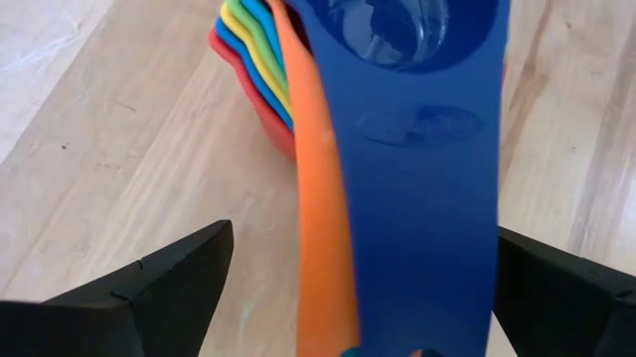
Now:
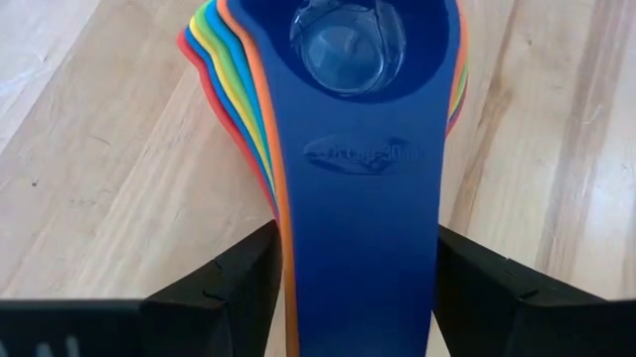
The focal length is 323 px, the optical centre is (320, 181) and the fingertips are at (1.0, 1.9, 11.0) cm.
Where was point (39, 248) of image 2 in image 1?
[65, 208]
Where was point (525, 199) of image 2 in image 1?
[556, 188]
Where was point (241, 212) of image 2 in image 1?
[262, 185]
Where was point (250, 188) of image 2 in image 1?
[271, 163]
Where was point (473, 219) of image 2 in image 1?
[500, 205]
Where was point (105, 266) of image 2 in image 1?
[128, 228]
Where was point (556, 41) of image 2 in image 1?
[598, 24]
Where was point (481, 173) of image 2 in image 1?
[510, 160]
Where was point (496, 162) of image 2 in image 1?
[526, 148]
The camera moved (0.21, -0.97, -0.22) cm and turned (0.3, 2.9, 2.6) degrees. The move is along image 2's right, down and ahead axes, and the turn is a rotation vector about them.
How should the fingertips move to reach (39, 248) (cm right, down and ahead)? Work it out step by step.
In image 1: (65, 208)
Lens distortion: small
With the camera's turn undone = (65, 208) rotated by (-0.3, -2.9, -2.6) degrees = (39, 223)
Shift in y = 223 - 248 = -25 px
Pixels from centre = 223 - 181 = 42 px
Depth = (focal length * move down - pixels from centre * move ahead) / shift = (323 * (-0.97) - 42 * (-0.22)) / (-25) = (-313.31 - (-9.24)) / (-25) = -304.07 / (-25) = 12.2 cm
Right of the camera ≈ -10.8 cm
Down from the camera ≈ 2.6 cm
Offset = (right, down, depth) - fingertips = (-10.8, 2.6, 12.2) - (1.0, 1.9, 11.0) = (-11.8, 0.7, 1.2) cm
Would closing now pinch that exact spot? no
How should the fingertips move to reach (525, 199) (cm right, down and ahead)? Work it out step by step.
In image 1: (556, 188)
Lens distortion: small
With the camera's turn undone = (556, 188) rotated by (-0.3, -2.9, -2.6) degrees = (532, 179)
Shift in y = 179 - 199 = -20 px
Pixels from centre = 179 - 181 = -2 px
Depth = (focal length * move down - pixels from centre * move ahead) / shift = (323 * (-0.97) - (-2) * (-0.22)) / (-20) = (-313.31 - 0.44) / (-20) = -313.75 / (-20) = 15.7 cm
Right of the camera = (x - centre x) * depth / focal length = (525 - 320) * 15.7 / 323 = 10.0 cm
Down from the camera = (y - centre y) * depth / focal length = (199 - 181) * 15.7 / 323 = 0.9 cm
Offset = (right, down, depth) - fingertips = (10.0, 0.9, 15.7) - (1.0, 1.9, 11.0) = (9.0, -1.0, 4.7) cm
Would closing now pinch that exact spot? no
